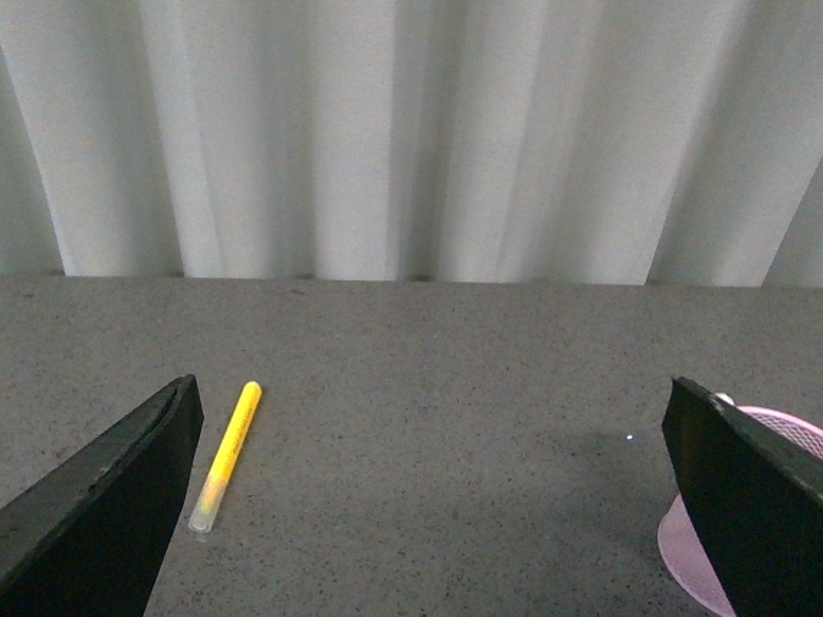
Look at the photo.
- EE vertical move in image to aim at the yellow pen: down
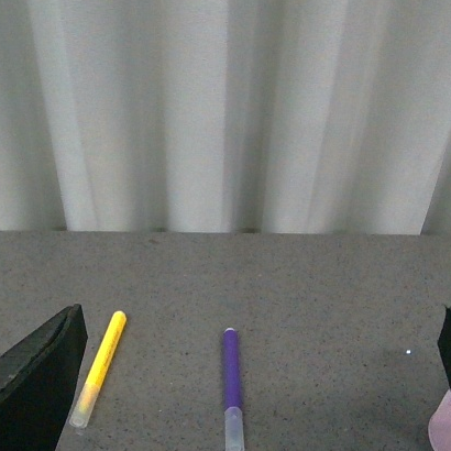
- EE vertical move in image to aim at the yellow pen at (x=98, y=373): down
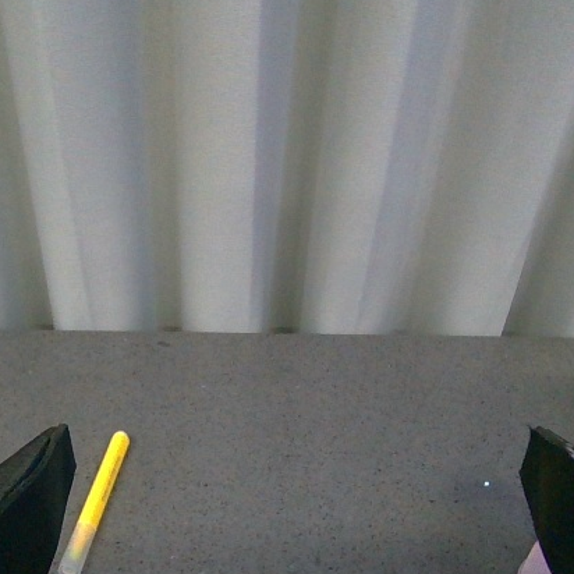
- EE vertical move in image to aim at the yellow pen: down
